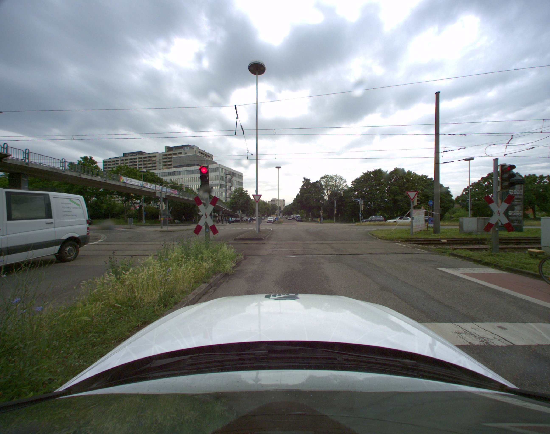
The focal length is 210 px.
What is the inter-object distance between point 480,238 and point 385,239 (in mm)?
7260

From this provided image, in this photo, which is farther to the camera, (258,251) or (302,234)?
(302,234)

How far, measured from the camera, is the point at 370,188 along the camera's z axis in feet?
173

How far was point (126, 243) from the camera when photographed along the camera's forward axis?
12586 millimetres

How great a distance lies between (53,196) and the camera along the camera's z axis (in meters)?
6.64

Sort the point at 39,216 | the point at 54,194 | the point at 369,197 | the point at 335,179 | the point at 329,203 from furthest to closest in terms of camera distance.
the point at 335,179
the point at 329,203
the point at 369,197
the point at 54,194
the point at 39,216

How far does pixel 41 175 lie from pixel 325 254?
26468 mm

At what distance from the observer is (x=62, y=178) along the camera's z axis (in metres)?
20.5

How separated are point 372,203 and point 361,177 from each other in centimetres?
998

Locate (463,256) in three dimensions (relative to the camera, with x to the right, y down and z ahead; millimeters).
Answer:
(6458, 1412, 7210)

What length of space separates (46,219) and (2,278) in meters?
6.09

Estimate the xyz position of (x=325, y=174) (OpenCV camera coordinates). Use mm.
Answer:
(15450, -13443, 67911)

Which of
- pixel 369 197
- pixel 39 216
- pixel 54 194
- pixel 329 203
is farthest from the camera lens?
pixel 329 203

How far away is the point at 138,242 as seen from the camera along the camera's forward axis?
12912 mm

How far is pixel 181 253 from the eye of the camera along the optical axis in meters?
5.22

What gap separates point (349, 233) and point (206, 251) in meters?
13.8

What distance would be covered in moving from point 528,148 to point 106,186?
3800cm

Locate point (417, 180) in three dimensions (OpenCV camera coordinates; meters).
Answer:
(34.78, -8.86, 51.72)

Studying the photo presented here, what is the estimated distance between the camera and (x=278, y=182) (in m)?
53.0

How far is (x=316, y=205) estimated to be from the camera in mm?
63874

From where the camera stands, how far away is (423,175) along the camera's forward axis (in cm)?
5167

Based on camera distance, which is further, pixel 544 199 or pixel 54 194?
pixel 544 199

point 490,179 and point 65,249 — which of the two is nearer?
point 65,249
